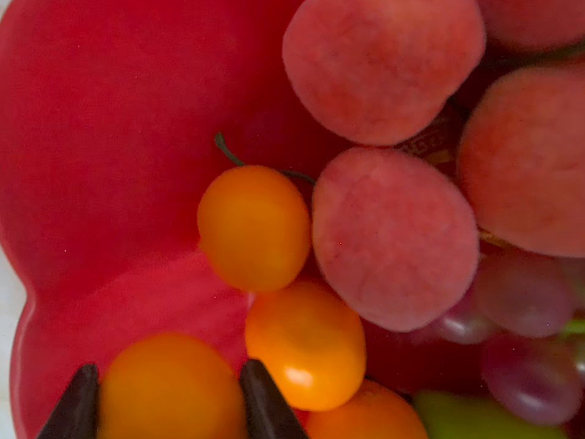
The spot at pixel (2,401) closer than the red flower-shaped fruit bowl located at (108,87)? No
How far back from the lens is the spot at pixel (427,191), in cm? 10.3 cm
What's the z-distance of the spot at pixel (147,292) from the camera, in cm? 12.1 cm
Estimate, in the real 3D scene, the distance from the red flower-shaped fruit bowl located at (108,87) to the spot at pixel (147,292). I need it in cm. 5.8 cm
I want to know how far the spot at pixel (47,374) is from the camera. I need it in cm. 10.3 cm
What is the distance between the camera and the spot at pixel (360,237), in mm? 102 mm
